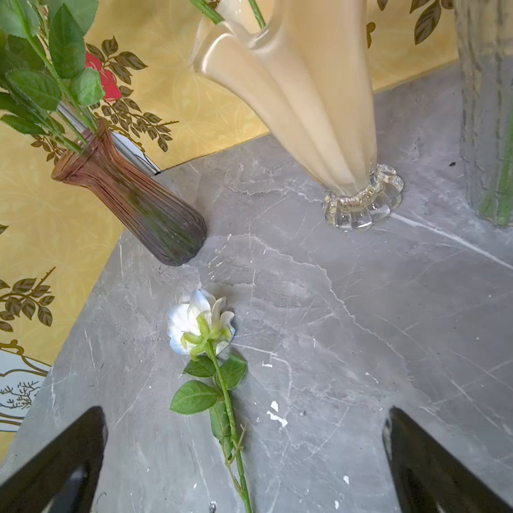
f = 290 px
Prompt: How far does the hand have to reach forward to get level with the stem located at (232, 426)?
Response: Approximately 11.9 centimeters.

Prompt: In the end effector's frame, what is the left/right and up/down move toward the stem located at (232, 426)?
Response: 0.8 centimeters left; 17.2 centimeters down.

